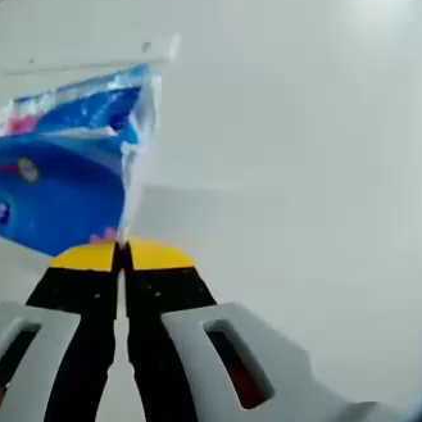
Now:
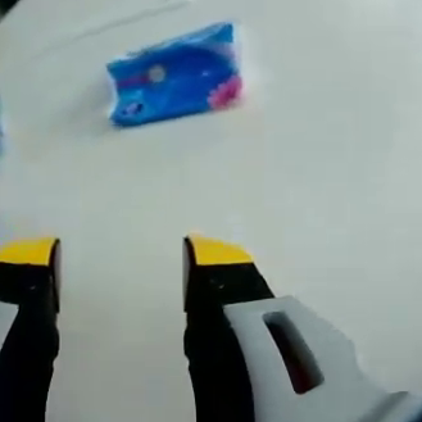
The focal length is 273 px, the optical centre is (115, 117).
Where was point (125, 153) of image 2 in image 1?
hidden
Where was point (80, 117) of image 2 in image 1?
hidden
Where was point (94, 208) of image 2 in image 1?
[19, 291]
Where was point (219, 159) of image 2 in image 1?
hidden
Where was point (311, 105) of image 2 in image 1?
[266, 246]
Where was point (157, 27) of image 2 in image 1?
hidden
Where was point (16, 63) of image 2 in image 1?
out of view
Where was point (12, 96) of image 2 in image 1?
out of view
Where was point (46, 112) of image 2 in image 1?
out of view
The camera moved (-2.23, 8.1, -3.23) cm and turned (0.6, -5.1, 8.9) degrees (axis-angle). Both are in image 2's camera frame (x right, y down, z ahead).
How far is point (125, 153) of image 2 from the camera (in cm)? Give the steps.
Match in image 1: hidden, so can't triangulate
Depth ≈ 24.1 cm
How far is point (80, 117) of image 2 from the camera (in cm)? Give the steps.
Match in image 1: hidden, so can't triangulate
Depth ≈ 30.6 cm
